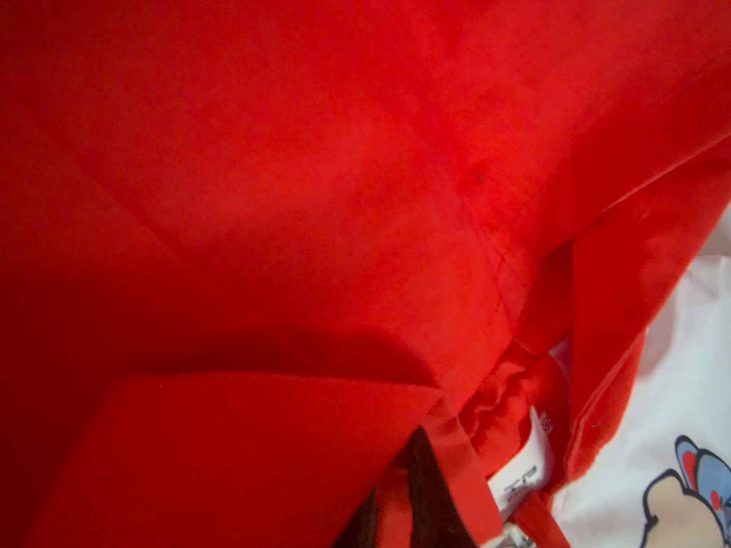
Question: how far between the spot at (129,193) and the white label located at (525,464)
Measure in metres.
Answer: 0.162 meters.

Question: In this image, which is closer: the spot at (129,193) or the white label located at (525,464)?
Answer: The spot at (129,193).

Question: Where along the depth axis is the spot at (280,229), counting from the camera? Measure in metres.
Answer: 0.078 meters.

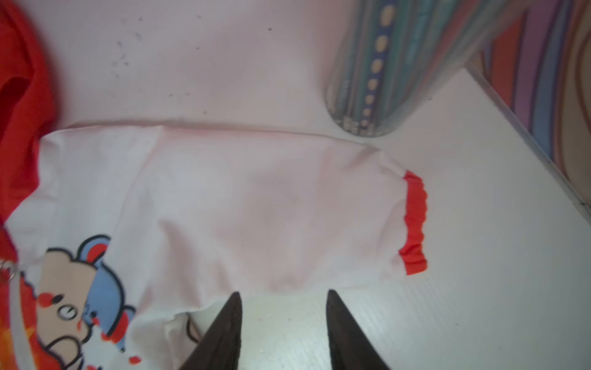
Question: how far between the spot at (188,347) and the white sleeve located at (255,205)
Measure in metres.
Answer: 0.126 meters.

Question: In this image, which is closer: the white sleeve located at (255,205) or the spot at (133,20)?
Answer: The white sleeve located at (255,205).

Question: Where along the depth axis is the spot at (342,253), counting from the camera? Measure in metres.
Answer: 0.174 meters.

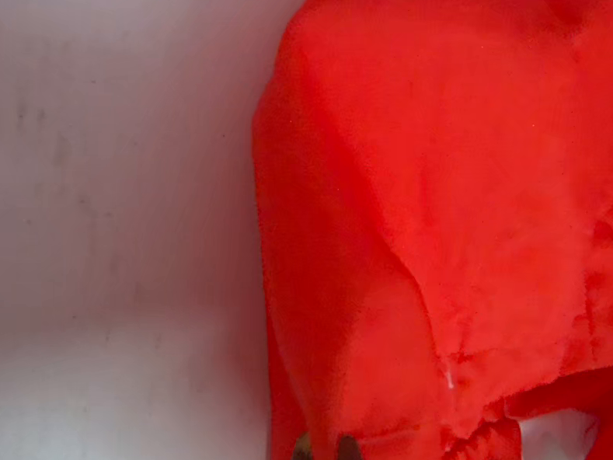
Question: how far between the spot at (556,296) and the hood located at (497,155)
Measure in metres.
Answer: 0.059 meters.

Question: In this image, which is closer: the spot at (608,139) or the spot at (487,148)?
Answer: The spot at (487,148).

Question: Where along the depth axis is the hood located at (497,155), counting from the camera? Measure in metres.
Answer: 0.162 meters.

